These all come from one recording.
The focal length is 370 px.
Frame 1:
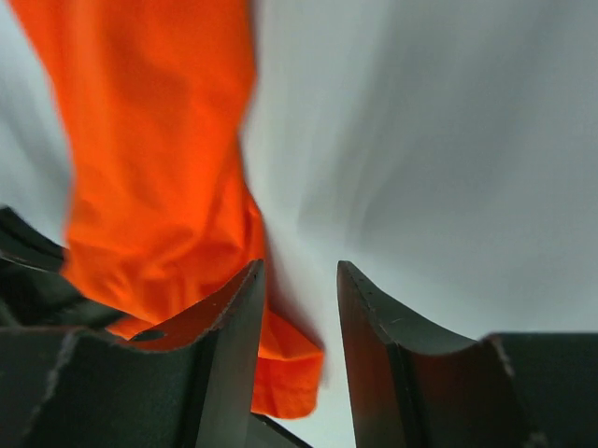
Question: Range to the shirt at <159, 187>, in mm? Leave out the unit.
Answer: 170

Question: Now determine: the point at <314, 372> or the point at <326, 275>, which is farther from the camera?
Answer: point at <314, 372>

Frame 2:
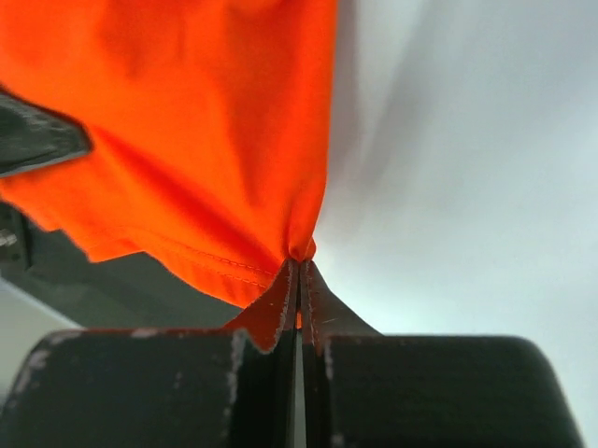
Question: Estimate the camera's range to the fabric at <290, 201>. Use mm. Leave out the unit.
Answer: 160

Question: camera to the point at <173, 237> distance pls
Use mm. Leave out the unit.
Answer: 184

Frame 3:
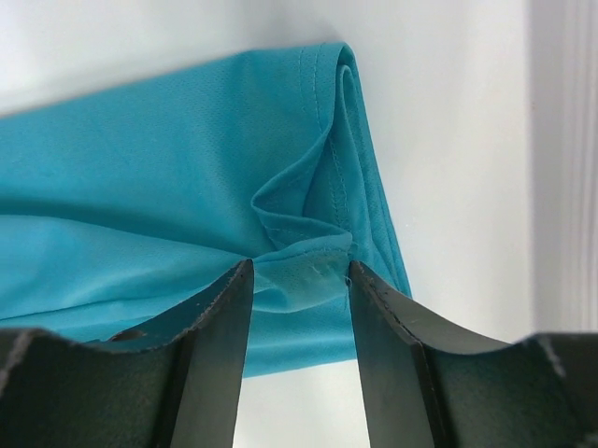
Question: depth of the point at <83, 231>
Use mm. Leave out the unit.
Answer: 205

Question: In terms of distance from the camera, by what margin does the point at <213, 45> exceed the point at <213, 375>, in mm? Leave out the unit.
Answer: 108

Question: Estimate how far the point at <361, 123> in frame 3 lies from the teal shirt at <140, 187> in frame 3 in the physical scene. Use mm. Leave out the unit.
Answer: 127

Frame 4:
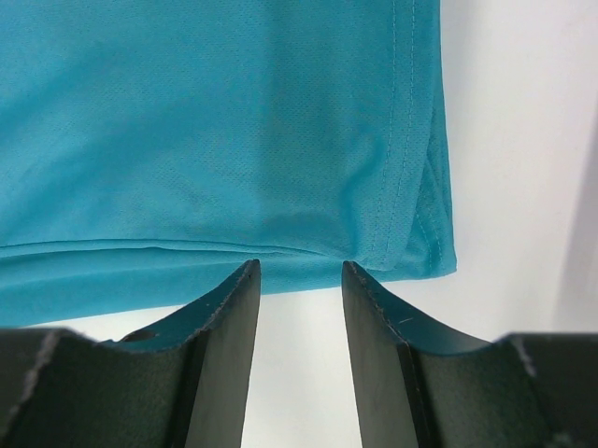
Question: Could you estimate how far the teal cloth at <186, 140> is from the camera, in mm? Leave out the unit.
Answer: 201

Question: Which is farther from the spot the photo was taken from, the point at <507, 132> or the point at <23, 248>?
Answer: point at <23, 248>

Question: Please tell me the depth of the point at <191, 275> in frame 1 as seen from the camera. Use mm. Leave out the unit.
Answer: 192

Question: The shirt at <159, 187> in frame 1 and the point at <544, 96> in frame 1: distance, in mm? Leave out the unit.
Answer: 152

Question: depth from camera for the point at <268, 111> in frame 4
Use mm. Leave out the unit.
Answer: 193

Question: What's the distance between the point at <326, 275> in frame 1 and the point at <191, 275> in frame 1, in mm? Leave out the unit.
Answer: 73

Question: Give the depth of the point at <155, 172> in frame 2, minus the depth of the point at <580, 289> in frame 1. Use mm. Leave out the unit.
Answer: 56

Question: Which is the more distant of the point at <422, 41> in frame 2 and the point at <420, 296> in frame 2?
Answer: point at <420, 296> in frame 2

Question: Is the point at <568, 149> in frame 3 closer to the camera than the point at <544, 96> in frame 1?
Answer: no

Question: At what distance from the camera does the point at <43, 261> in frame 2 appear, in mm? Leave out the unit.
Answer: 295

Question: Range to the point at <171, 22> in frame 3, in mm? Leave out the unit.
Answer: 191

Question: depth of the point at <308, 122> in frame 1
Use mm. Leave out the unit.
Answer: 134

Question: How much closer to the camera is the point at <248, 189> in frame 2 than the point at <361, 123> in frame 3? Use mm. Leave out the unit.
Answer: 24

